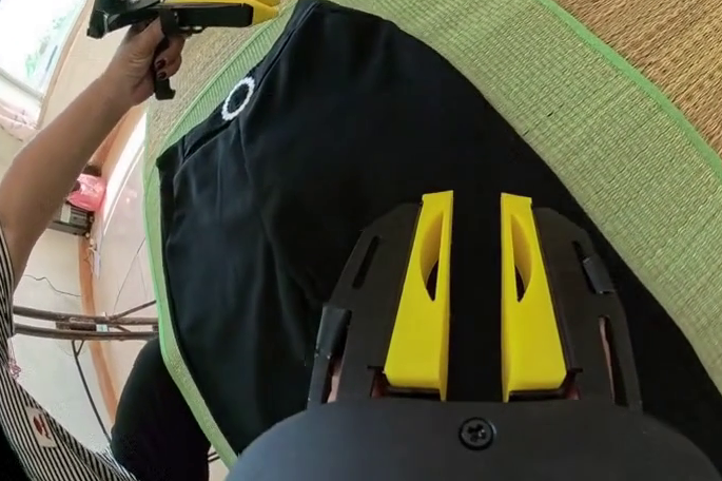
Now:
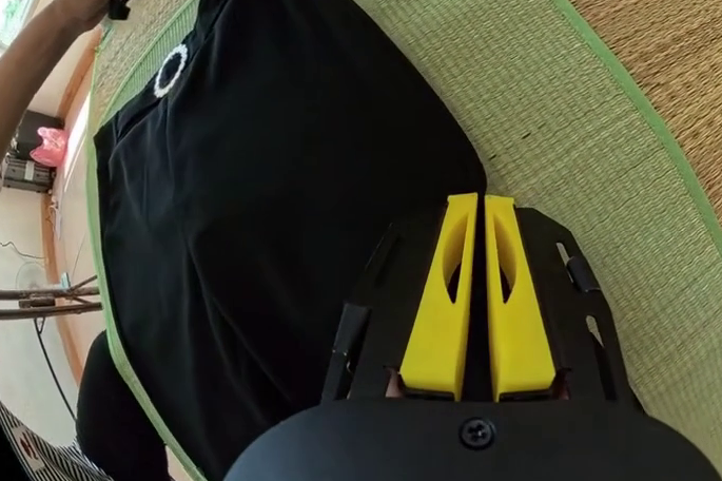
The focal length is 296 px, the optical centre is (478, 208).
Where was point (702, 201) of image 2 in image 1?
[705, 150]
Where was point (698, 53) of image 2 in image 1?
[681, 34]
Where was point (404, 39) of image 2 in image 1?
[446, 56]
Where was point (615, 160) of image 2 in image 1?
[623, 123]
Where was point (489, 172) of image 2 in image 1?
[526, 143]
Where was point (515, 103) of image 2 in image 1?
[538, 92]
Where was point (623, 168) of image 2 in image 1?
[631, 128]
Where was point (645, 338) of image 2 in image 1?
[678, 270]
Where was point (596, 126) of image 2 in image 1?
[604, 99]
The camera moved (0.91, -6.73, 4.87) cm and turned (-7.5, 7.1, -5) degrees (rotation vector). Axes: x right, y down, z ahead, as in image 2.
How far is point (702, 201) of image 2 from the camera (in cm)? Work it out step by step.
In image 1: (705, 150)
Lens distortion: too large to triangulate
Depth ≈ 21.1 cm
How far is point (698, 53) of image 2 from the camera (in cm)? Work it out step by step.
In image 1: (681, 34)
Lens distortion: too large to triangulate
Depth ≈ 21.8 cm
